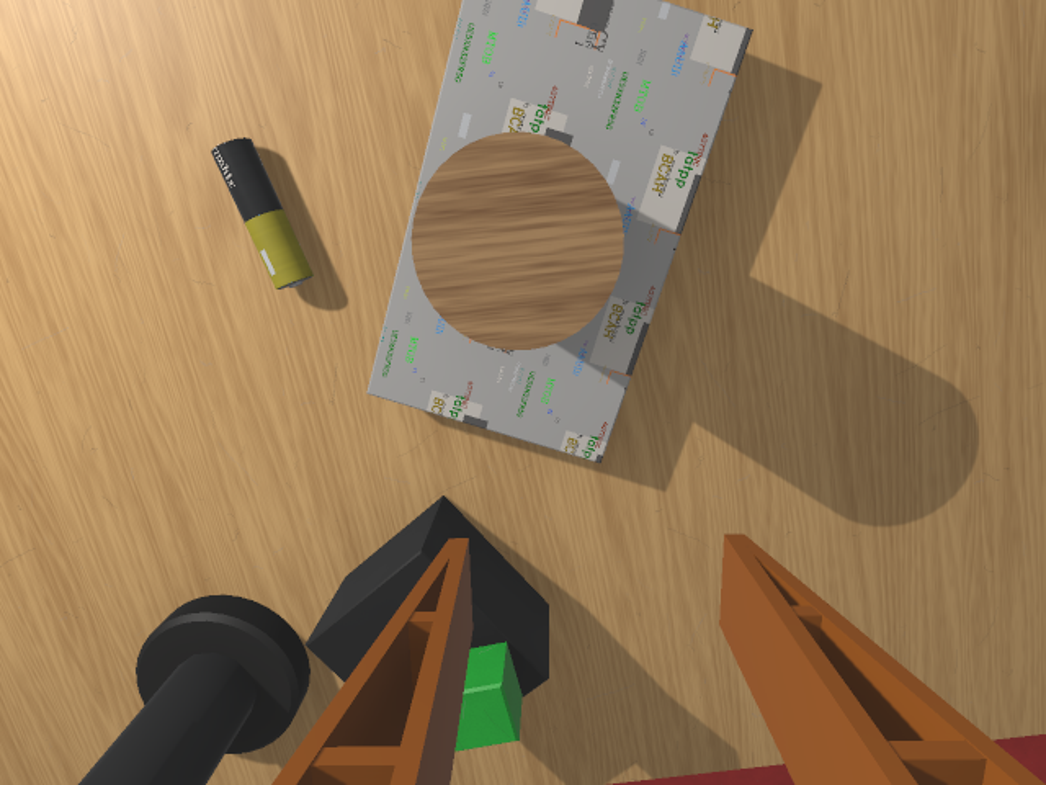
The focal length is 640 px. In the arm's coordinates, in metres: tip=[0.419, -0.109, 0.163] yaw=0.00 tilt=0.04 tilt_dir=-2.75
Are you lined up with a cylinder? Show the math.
Cylinder: at (517, 241)
Where the gripper would land: (568, 359)
Gap right in the image ≈ -0.017 m
Gap up in the image ≈ 0.053 m
Image right, in the arm's axes = (cos(yaw), sin(yaw)) = (cos(0.00), sin(0.00)) = (1.000, 0.000)
Image up, in the arm's axes = (-sin(yaw), cos(yaw)) = (0.000, 1.000)
Move = gap right × image right + gap up × image up = -0.017 × (1.000, 0.000) + 0.053 × (0.000, 1.000) = (-0.017, 0.053) m
New position = tip + move = (0.419, -0.109) + (-0.017, 0.053) = (0.402, -0.056) m
Length of the move = √((-0.017)² + 0.053²) = 0.056 m
Lined up (within 0.02 m)? 0.056 ≥ 0.02, so no
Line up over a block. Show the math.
Block: at (489, 699)
Where the gripper would land: (568, 359)
Gap right in the image ≈ -0.035 m
Gap up in the image ≈ -0.126 m
Image right, in the arm's axes = (cos(yaw), sin(yaw)) = (cos(0.00), sin(0.00)) = (1.000, 0.000)
Image up, in the arm's axes = (-sin(yaw), cos(yaw)) = (0.000, 1.000)
Move = gap right × image right + gap up × image up = -0.035 × (1.000, 0.000) + (-0.126) × (0.000, 1.000) = (-0.035, -0.126) m
New position = tip + move = (0.419, -0.109) + (-0.035, -0.126) = (0.384, -0.235) m
Length of the move = √((-0.035)² + (-0.126)²) = 0.131 m
Already lined up (within 0.02 m)? 0.131 ≥ 0.02, so no
